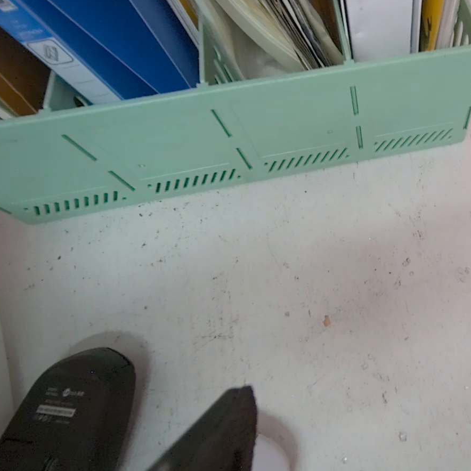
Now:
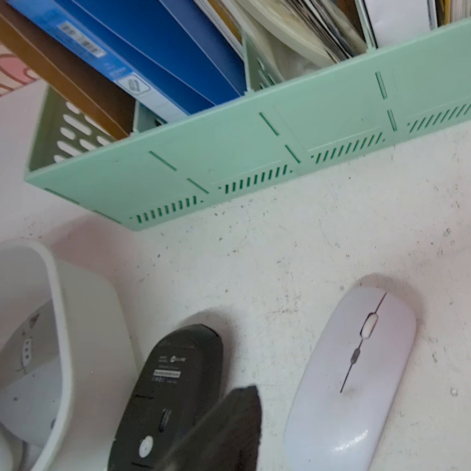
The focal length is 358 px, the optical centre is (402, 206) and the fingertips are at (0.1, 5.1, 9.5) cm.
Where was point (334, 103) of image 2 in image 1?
[300, 111]
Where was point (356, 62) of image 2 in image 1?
[331, 72]
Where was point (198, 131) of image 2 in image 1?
[132, 119]
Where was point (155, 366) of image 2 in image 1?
[41, 401]
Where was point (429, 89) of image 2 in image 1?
[402, 111]
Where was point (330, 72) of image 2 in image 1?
[301, 78]
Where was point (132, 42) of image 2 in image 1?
[57, 3]
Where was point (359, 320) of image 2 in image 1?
[305, 352]
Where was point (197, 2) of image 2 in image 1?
out of view
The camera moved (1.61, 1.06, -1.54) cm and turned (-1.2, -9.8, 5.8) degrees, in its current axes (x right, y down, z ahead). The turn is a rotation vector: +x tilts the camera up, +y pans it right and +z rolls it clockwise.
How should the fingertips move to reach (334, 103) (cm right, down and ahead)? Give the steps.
In image 1: (300, 111)
Lens distortion: small
Without the rotation = (300, 111) rotated by (1.2, 9.8, -5.8) degrees = (354, 114)
Disparity in x = 354 - 334 = 20 px
Pixels from centre = 354 - 402 = -48 px
Depth = (focal length × move right - pixels from centre × move ahead) / disparity = (358 × 1.61 - (-48) × (-1.54)) / 20 = (576.38 - 73.92) / 20 = 502.46 / 20 = 25.1 cm
Right of the camera ≈ -4.7 cm
Down from the camera ≈ -6.7 cm
Offset = (right, down, depth) - fingertips = (-4.7, -6.7, 25.1) - (0.1, 5.1, 9.5) = (-4.8, -11.8, 15.6) cm
Would the fingertips close on that exact spot? no
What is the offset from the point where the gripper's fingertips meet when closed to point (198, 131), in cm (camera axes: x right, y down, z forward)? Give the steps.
In image 1: (132, 119)
Lens distortion: small
Without the rotation = (132, 119) rotated by (1.2, 9.8, -5.8) degrees = (210, 143)
Disparity in x = 210 - 198 = 12 px
Pixels from centre = 210 - 402 = -192 px
Depth = (focal length × move right - pixels from centre × move ahead) / disparity = (358 × 1.61 - (-192) × (-1.54)) / 12 = (576.38 - 295.68) / 12 = 280.7 / 12 = 23.4 cm
Right of the camera ≈ -13.3 cm
Down from the camera ≈ -4.5 cm
Offset = (right, down, depth) - fingertips = (-13.3, -4.5, 23.4) - (0.1, 5.1, 9.5) = (-13.4, -9.6, 13.9) cm
Would the fingertips close on that exact spot? no
